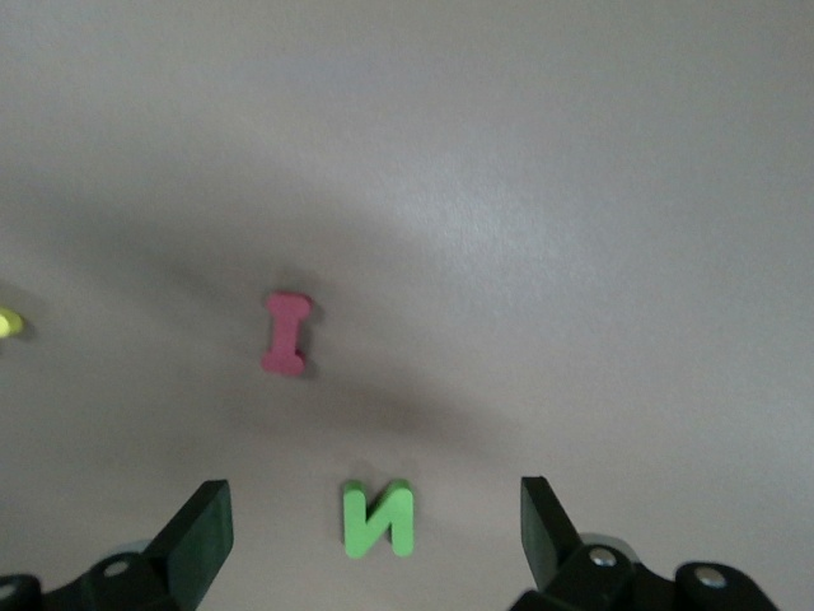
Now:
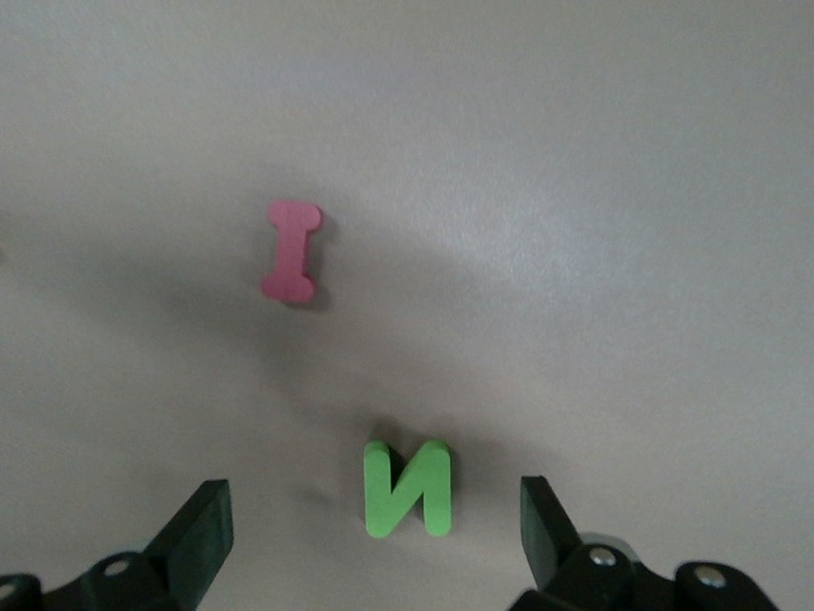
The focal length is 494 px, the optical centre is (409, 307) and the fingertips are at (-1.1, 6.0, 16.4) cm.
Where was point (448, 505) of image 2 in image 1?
[411, 533]
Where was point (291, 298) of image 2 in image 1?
[285, 372]
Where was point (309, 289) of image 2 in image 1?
[301, 365]
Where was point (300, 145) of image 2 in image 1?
[293, 239]
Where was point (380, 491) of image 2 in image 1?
[357, 521]
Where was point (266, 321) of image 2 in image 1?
[264, 389]
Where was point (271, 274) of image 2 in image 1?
[268, 353]
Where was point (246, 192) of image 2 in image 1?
[244, 284]
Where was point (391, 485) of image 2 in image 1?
[366, 516]
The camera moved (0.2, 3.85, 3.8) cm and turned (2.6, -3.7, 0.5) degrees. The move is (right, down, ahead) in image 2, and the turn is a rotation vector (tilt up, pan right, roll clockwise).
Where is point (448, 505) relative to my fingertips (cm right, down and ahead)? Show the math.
In image 1: (411, 533)
Lens distortion: small
Without the rotation = (411, 533) rotated by (-2.6, 3.7, -0.5) degrees = (445, 561)
Disparity in y = 561 - 505 = 56 px
Pixels from centre = 561 - 307 = 254 px
Depth = (focal length × move down - pixels from centre × move ahead) / disparity = (494 × 3.85 - 254 × 3.8) / 56 = (1901.9 - 965.2) / 56 = 936.7 / 56 = 16.7 cm
Right of the camera = (x - centre x) × depth / focal length = (448 - 409) × 16.7 / 494 = 1.3 cm
Down from the camera = (y - centre y) × depth / focal length = (505 - 307) × 16.7 / 494 = 6.7 cm
Offset = (right, down, depth) - fingertips = (1.3, 6.7, 16.7) - (-1.1, 6.0, 16.4) = (2.4, 0.7, 0.3) cm
Between the fingers? maybe
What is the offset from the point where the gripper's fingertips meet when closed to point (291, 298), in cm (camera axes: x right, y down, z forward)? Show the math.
In image 1: (285, 372)
Lens distortion: small
Without the rotation = (285, 372) rotated by (-2.6, 3.7, -0.5) degrees = (318, 395)
Disparity in y = 395 - 298 = 97 px
Pixels from centre = 395 - 307 = 88 px
Depth = (focal length × move down - pixels from centre × move ahead) / disparity = (494 × 3.85 - 88 × 3.8) / 97 = (1901.9 - 334.4) / 97 = 1567.5 / 97 = 16.2 cm
Right of the camera = (x - centre x) × depth / focal length = (291 - 409) × 16.2 / 494 = -3.9 cm
Down from the camera = (y - centre y) × depth / focal length = (298 - 307) × 16.2 / 494 = -0.3 cm
Offset = (right, down, depth) - fingertips = (-3.9, -0.3, 16.2) - (-1.1, 6.0, 16.4) = (-2.8, -6.3, -0.2) cm
Between the fingers? no
